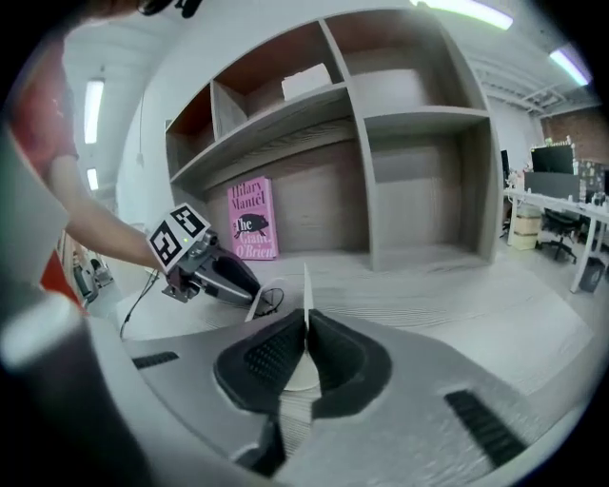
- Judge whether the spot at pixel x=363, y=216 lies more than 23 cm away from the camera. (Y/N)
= Y
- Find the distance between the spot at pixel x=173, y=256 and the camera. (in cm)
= 15.6
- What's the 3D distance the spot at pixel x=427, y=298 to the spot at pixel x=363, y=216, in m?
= 0.242
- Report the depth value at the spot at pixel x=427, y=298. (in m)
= 0.163
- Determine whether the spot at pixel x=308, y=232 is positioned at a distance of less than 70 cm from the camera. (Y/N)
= Y
